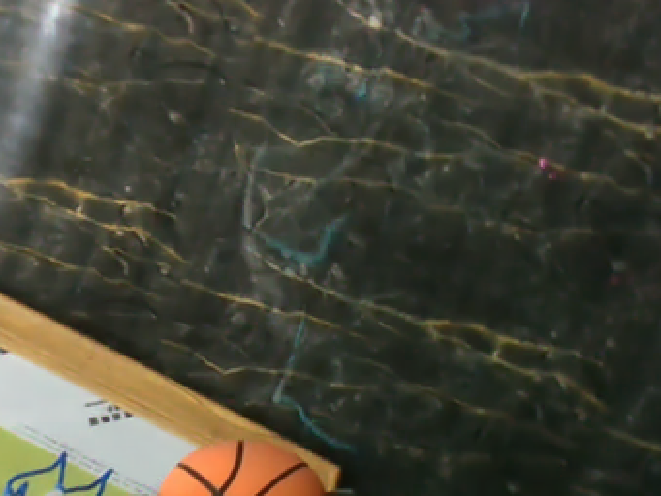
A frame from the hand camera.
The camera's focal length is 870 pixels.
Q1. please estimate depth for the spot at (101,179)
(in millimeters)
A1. 506

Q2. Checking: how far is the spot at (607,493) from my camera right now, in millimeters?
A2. 541

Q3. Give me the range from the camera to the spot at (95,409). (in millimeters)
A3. 513

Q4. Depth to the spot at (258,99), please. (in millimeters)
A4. 489

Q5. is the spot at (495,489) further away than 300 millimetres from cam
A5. Yes.

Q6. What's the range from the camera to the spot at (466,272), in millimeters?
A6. 508

